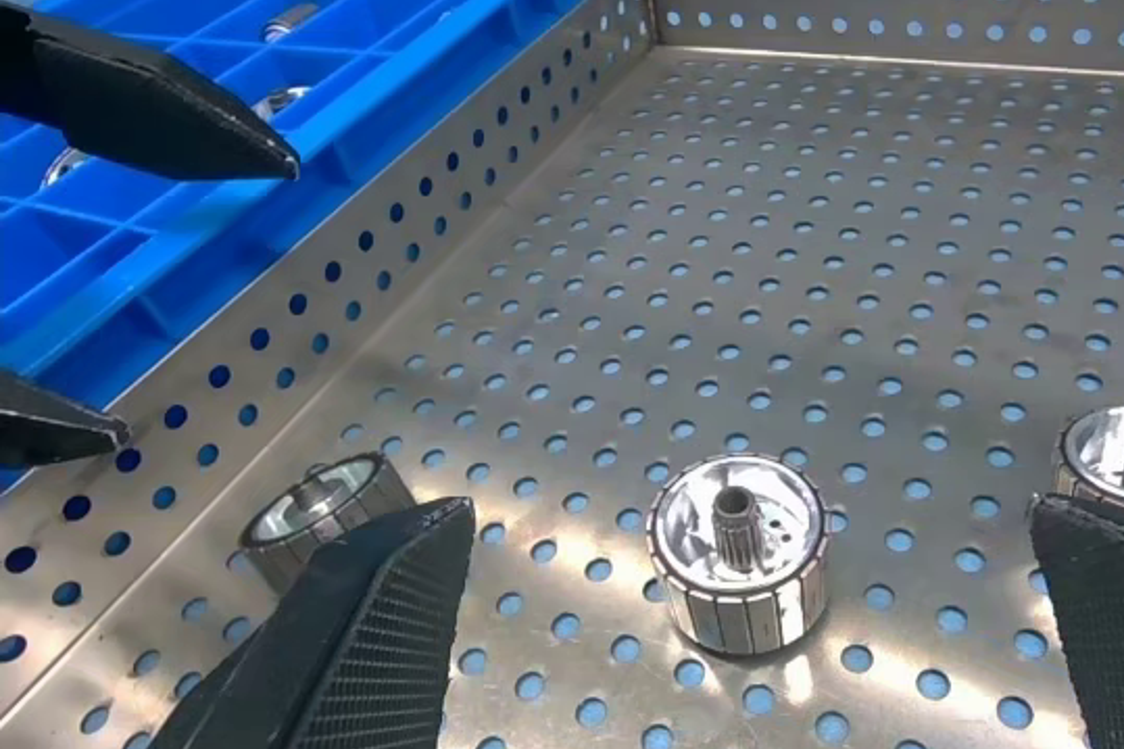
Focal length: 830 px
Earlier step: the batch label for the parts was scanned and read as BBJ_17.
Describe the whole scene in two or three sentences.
Shiny, cylindrical metal parts sit in a metal tray whose floor and walls are dotted with round holes. Black pointed gripper fingers reach in from the left, the bottom and the right. At the upper left is a blue divided container with a few more shiny metal items in its compartments.
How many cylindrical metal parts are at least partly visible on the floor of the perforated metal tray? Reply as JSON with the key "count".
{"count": 3}
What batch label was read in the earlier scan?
The batch label was read as BBJ_17.
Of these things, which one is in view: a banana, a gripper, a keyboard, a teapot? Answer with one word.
Gripper
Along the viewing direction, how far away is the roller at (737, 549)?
6.9 inches
